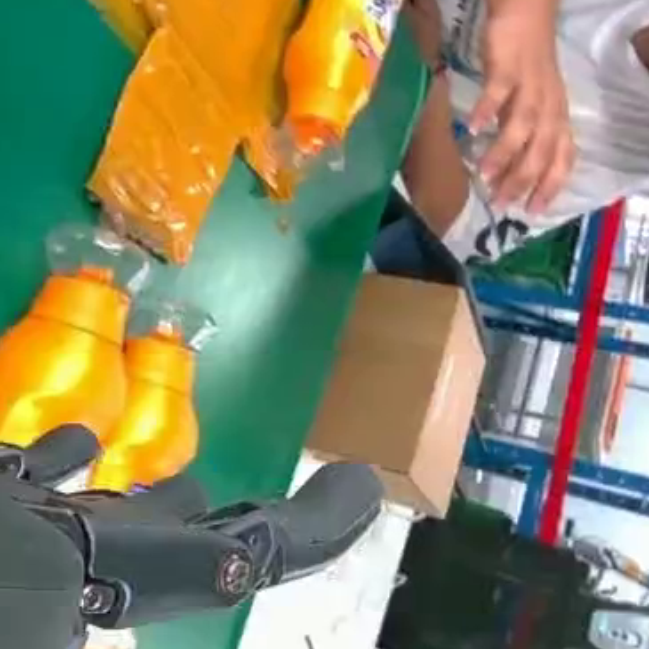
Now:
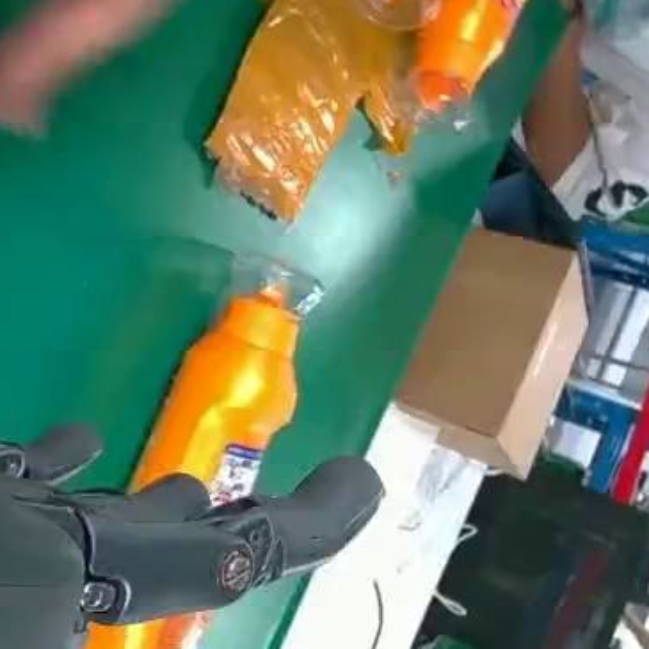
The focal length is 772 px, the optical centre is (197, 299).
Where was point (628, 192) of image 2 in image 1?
[511, 228]
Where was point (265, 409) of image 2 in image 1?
[167, 447]
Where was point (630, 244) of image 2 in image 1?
[526, 297]
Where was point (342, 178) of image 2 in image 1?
[230, 225]
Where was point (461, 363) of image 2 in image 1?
[368, 404]
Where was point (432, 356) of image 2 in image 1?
[340, 400]
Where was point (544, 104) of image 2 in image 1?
[421, 159]
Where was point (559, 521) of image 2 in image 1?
[491, 573]
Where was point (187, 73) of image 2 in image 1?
[64, 119]
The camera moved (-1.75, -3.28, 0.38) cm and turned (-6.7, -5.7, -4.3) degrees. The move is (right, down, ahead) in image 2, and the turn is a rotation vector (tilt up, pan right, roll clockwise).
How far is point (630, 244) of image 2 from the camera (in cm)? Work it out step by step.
In image 1: (526, 297)
Lens distortion: small
With the camera's turn undone = (526, 297) rotated by (6.7, 5.7, 4.3) degrees = (626, 233)
Shift in y = 233 - 244 = -11 px
Pixels from centre = 233 - 299 = -66 px
Depth = (focal length * move down - pixels from centre * move ahead) / shift = (772 * (-3.28) - (-66) * 0.38) / (-11) = (-2532.16 - (-25.08)) / (-11) = -2507.08 / (-11) = 227.9 cm
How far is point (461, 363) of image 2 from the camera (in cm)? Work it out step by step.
In image 1: (368, 404)
Lens distortion: small
With the camera's turn undone = (368, 404) rotated by (6.7, 5.7, 4.3) degrees = (443, 330)
Shift in y = 330 - 363 = -33 px
Pixels from centre = 330 - 299 = 31 px
Depth = (focal length * move down - pixels from centre * move ahead) / shift = (772 * (-3.28) - 31 * 0.38) / (-33) = (-2532.16 - 11.78) / (-33) = -2543.94 / (-33) = 77.1 cm
